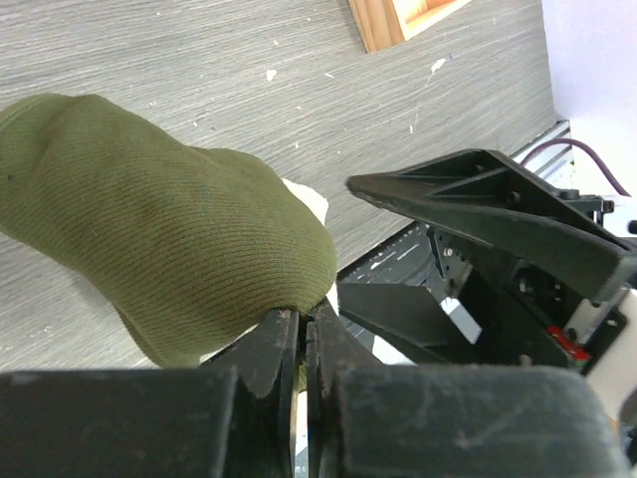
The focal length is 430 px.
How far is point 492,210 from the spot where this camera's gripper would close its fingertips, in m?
0.095

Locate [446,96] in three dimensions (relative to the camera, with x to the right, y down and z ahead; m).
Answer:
(0.151, -0.169, 0.511)

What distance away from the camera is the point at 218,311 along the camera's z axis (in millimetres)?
126

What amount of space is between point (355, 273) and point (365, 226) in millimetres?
49

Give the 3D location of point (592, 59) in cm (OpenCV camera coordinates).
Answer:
(41.3, -27.1, 65.4)

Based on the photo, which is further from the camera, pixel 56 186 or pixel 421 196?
pixel 421 196

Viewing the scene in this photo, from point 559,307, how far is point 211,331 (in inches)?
6.41

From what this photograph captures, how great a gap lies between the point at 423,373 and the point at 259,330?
2.70 inches

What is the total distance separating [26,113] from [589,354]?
0.253 meters

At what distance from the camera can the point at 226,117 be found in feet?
1.103

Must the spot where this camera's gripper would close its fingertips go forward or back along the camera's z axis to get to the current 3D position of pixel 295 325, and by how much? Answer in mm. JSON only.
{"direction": "back", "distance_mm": 46}

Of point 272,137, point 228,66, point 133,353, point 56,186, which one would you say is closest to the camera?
point 56,186

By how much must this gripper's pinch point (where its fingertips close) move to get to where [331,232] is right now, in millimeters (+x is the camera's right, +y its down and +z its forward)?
(19, -25, 266)

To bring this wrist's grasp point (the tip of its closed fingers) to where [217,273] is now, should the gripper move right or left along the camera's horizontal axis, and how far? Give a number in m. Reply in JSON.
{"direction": "left", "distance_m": 0.023}

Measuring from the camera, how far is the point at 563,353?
190 mm

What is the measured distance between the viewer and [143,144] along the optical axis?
155 millimetres

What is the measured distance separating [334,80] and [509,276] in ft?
0.859

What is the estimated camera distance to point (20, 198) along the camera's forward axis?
150mm

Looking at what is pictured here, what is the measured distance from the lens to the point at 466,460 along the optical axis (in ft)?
0.098

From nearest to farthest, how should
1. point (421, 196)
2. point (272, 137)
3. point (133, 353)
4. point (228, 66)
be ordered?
point (421, 196) < point (133, 353) < point (228, 66) < point (272, 137)

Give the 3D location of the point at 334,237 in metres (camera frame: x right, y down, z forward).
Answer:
(0.016, -0.001, 0.419)

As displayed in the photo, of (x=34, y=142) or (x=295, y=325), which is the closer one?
(x=295, y=325)

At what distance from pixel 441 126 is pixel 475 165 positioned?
30.3 cm

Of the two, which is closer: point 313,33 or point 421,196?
point 421,196

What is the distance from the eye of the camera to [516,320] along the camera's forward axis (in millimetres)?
214

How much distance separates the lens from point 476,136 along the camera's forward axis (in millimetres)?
558

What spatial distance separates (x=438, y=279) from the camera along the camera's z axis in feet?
1.725
